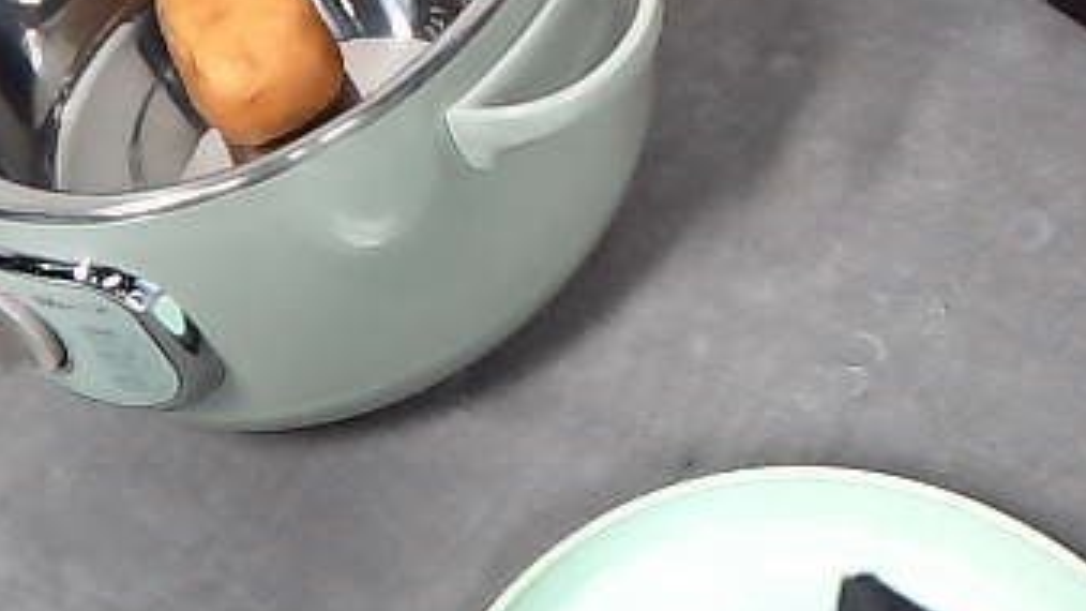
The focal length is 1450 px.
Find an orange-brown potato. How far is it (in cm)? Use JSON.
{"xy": [249, 43], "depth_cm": 46.5}
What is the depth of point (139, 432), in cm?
51.3
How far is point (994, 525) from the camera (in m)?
0.37
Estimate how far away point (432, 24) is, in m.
0.53
